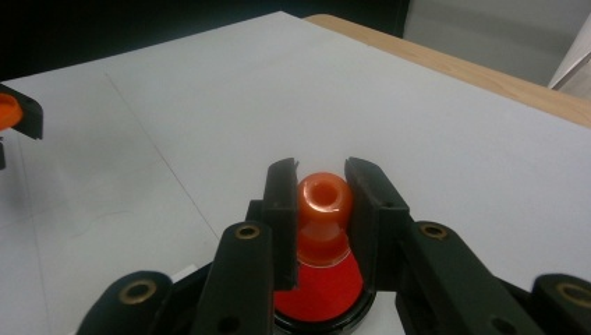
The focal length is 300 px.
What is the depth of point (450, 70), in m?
0.38
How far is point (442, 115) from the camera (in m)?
0.28
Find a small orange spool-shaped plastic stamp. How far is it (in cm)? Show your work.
Pixel: (325, 196)
Endpoints: (323, 266), (325, 174)
Size in pixels = √((325 - 323)² + (266 - 174)²) = 92 px
Actual size ≈ 2.9 cm
Distance from the camera = focal length · actual size / size in pixels = 300 · 2.9 / 92 = 9.5 cm
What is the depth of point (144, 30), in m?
0.45
